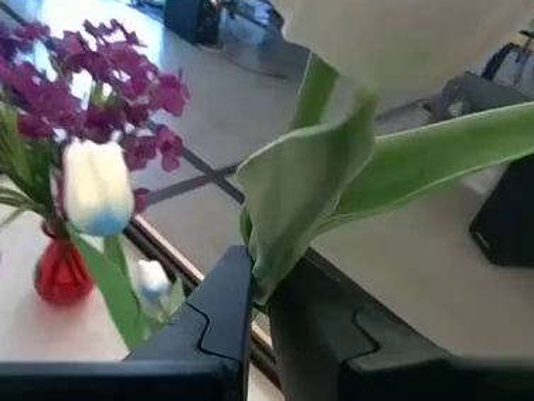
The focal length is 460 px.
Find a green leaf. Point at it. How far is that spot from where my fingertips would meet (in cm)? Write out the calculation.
Where the fingertips would meet: pixel (267, 268), depth ~ 10.9 cm
Green leaf: pixel (422, 157), depth ~ 10.3 cm
Forward = object depth - fingertip depth = 10.3 - 10.9 = -0.6 cm
Right of the fingertips ~ 3.4 cm
Down from the fingertips ~ -2.6 cm
Total distance = sqrt(forward**2 + right**2 + down**2) = sqrt((-0.6)**2 + 3.4**2 + (-2.6)**2) = 4.3 cm
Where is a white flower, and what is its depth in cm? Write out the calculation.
Position in the image: (99, 201)
Edge pixels: (98, 145), (98, 235)
Apparent span = 235 - 145 = 90 px
Physical span ~ 3.6 cm
Depth = focal length * physical span / apparent span = 460 * 3.6 / 90 = 18.4 cm
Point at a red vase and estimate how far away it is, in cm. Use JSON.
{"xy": [64, 284], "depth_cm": 48.8}
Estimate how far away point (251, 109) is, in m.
2.948
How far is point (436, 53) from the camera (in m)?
0.078
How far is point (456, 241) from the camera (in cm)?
226.0
